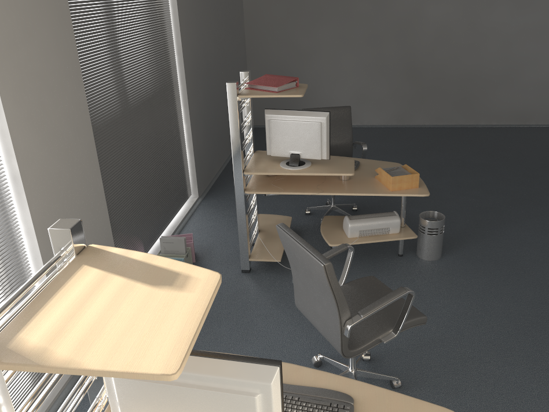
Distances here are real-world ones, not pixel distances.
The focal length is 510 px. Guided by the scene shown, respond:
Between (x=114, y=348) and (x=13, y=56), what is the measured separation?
2.01 meters

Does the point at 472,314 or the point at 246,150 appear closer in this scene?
the point at 472,314

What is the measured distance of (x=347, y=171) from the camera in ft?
12.5

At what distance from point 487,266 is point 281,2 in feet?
17.2

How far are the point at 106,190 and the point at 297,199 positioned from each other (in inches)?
95.8

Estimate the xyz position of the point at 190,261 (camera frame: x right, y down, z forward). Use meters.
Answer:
(-0.70, 0.47, 4.34)

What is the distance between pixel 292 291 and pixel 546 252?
2228 mm

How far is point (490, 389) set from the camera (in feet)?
9.72

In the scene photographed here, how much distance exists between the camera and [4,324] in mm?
1300

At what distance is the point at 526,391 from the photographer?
2.94 m

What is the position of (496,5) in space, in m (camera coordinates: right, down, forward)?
(3.17, -2.86, 7.26)

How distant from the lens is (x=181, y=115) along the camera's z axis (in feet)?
17.4

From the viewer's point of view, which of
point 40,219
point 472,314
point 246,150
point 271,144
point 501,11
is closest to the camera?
point 40,219

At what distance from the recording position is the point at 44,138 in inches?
112

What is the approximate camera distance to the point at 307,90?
26.7 ft

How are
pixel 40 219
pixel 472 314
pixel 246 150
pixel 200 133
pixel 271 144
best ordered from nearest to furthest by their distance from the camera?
pixel 40 219, pixel 472 314, pixel 271 144, pixel 246 150, pixel 200 133

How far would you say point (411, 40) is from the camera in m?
7.61

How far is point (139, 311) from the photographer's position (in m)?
1.29

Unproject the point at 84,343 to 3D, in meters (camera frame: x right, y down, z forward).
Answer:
(-0.43, 0.31, 1.18)

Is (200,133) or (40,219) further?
(200,133)

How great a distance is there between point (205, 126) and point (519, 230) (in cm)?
348

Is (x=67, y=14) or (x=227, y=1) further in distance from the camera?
(x=227, y=1)

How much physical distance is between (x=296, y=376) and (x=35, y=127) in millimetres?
1885
